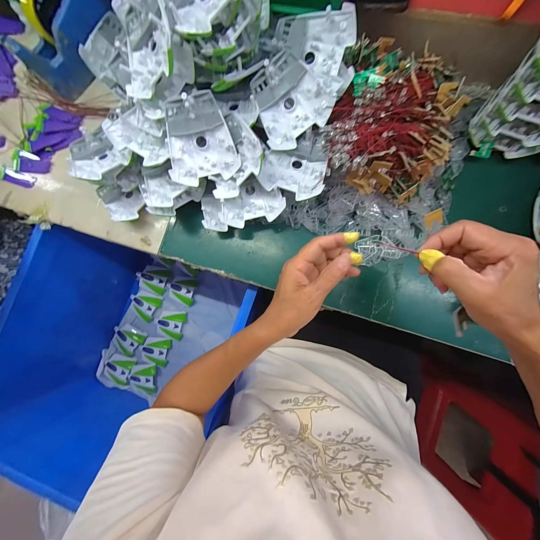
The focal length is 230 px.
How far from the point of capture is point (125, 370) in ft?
2.52

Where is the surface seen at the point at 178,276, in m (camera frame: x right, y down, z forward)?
(-0.310, 0.022, 0.790)

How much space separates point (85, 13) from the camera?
0.41 metres

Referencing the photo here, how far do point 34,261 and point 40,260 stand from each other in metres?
0.01

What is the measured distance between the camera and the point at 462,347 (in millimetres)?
348

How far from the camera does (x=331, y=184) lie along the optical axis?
14.57 inches

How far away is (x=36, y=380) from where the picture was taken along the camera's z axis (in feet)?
1.90

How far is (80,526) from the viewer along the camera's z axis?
0.19 meters

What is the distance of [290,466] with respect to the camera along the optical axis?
0.22m

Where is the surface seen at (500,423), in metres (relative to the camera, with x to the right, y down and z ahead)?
(0.574, 0.381, 0.580)

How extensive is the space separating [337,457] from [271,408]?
0.12 m

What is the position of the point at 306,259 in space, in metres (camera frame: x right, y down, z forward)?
(0.041, -0.012, 0.260)

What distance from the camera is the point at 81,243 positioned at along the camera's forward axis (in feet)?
1.95

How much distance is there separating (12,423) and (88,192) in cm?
54.8

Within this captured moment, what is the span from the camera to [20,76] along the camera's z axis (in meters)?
0.48

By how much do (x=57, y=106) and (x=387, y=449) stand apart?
0.80 meters

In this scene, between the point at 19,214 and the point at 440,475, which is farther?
the point at 440,475

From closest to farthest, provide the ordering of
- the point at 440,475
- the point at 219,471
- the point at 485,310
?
the point at 485,310 < the point at 219,471 < the point at 440,475

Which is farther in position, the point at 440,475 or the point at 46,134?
the point at 440,475

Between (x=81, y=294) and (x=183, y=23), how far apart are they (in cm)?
66.8

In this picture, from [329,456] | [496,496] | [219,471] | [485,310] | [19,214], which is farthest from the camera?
[496,496]

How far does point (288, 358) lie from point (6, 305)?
1.914 ft

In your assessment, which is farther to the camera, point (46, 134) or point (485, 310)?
point (46, 134)
